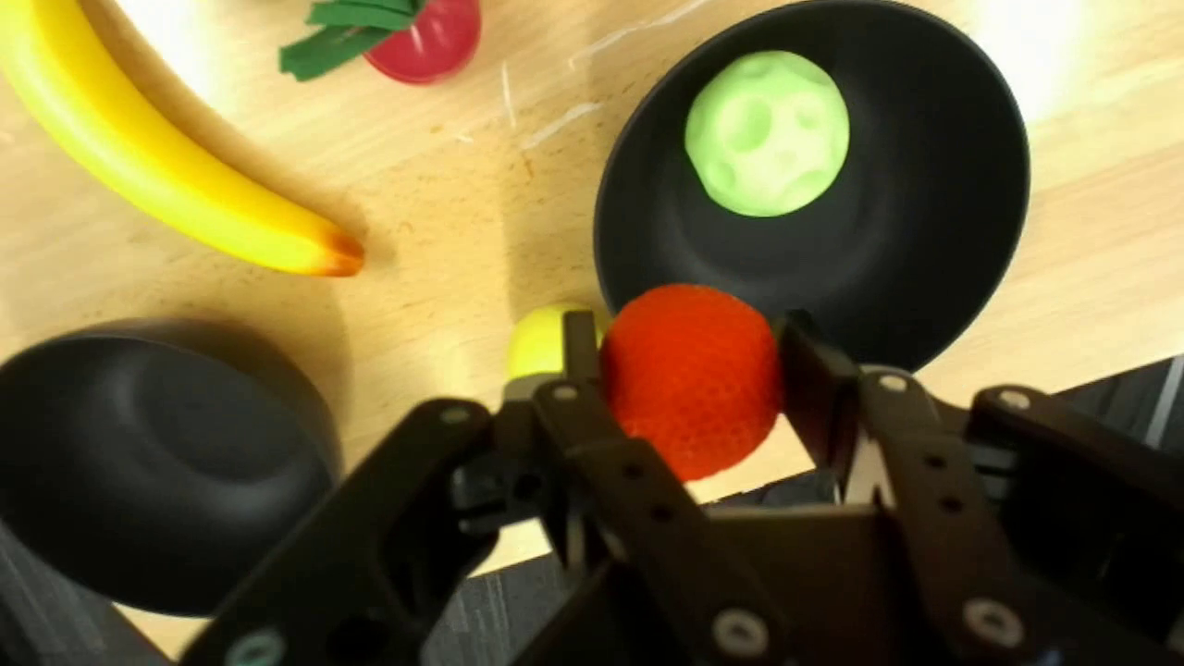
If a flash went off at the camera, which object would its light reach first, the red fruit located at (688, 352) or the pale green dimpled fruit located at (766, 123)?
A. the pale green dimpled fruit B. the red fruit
B
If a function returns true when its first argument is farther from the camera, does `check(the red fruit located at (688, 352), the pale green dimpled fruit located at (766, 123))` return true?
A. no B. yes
A
